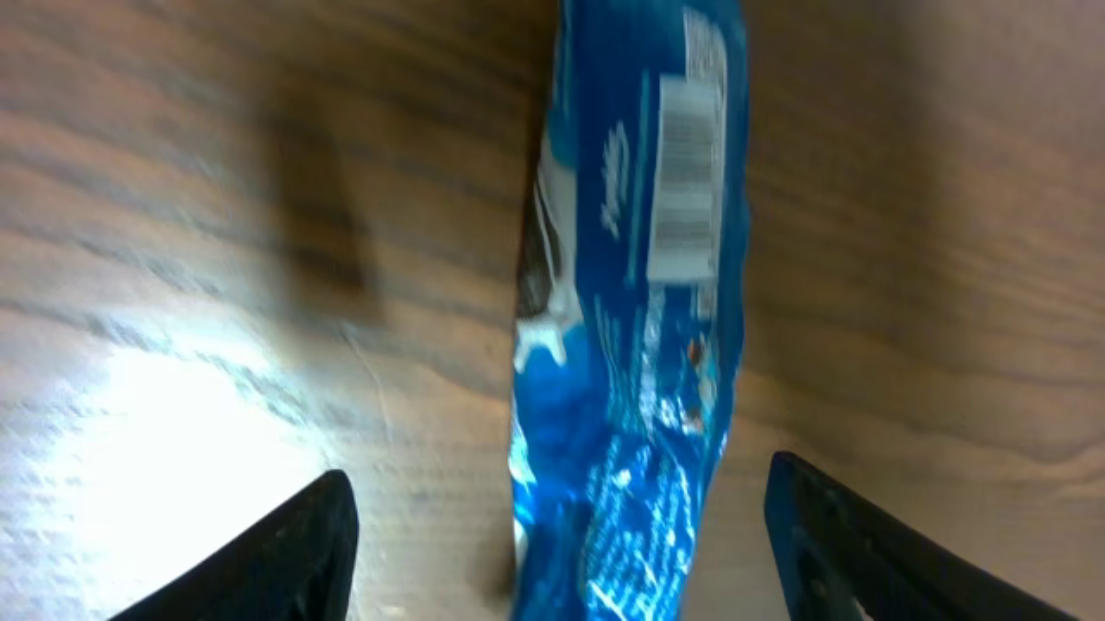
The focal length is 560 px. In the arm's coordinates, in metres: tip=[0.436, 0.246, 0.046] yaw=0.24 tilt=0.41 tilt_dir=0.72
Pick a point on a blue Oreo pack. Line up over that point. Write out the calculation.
Blue Oreo pack: at (631, 313)
Where the gripper would land: (475, 399)
Offset right in the image ≈ 0.025 m
Offset up in the image ≈ 0.029 m
Image right, in the arm's axes = (cos(yaw), sin(yaw)) = (cos(0.24), sin(0.24)) = (0.971, 0.238)
Image up, in the arm's axes = (-sin(yaw), cos(yaw)) = (-0.238, 0.971)
Move = offset right × image right + offset up × image up = 0.025 × (0.971, 0.238) + 0.029 × (-0.238, 0.971) = (0.017, 0.034) m
New position = tip + move = (0.436, 0.246) + (0.017, 0.034) = (0.453, 0.280) m
Length of the move = √(0.017² + 0.034²) = 0.038 m
Already lined up (within 0.02 m)? 0.038 ≥ 0.02, so no
